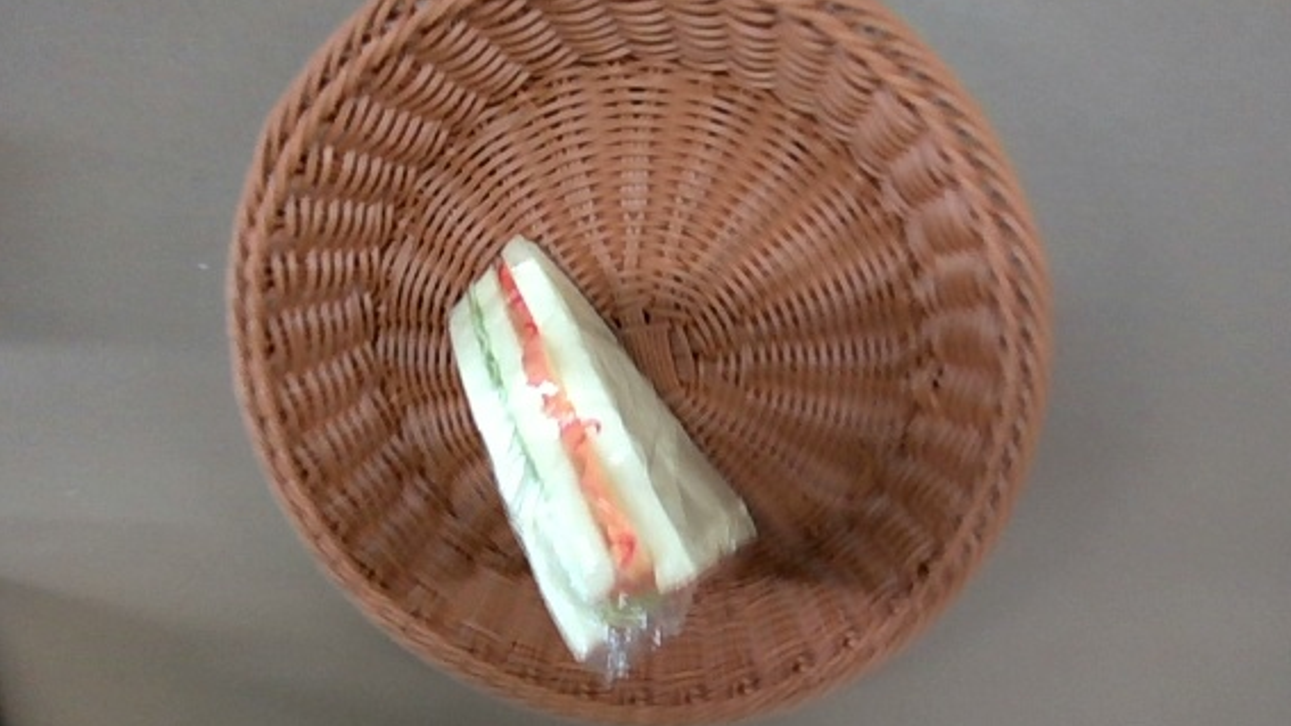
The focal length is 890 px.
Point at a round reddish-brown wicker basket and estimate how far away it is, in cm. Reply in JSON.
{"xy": [955, 233], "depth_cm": 31.2}
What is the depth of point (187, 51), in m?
0.328
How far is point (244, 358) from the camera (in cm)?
32.0
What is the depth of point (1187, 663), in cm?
41.3
